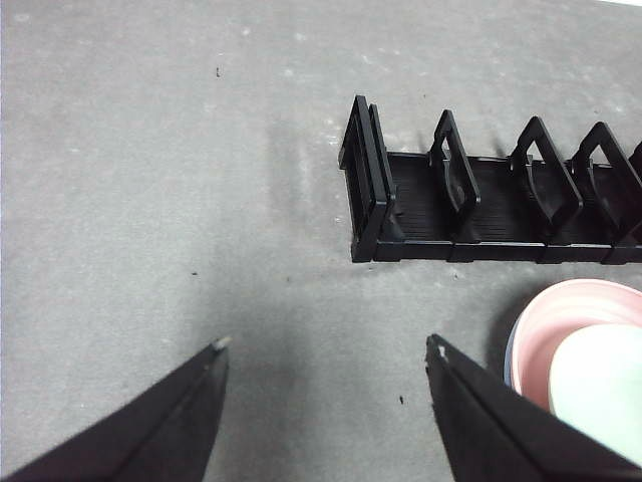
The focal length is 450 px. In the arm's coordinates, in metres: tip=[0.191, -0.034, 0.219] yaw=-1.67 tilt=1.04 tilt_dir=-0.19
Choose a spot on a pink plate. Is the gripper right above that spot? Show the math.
Pink plate: at (562, 321)
Going straight down, the gripper lands: below the picture
Offset right in the picture ≈ 0.214 m
Offset up in the picture ≈ 0.124 m
Picture right, in the arm's axes = (cos(yaw), sin(yaw)) = (cos(-1.67), sin(-1.67)) = (-0.099, -0.995)
Picture up, in the arm's axes = (-sin(yaw), cos(yaw)) = (0.995, -0.099)
Move = offset right × picture right + offset up × picture up = 0.214 × (-0.099, -0.995) + 0.124 × (0.995, -0.099) = (0.102, -0.225) m
New position = tip + move = (0.191, -0.034) + (0.102, -0.225) = (0.293, -0.259) m
Distance to move = √(0.102² + (-0.225)²) = 0.247 m
Lined up (within 0.02 m)? 0.247 ≥ 0.02, so no
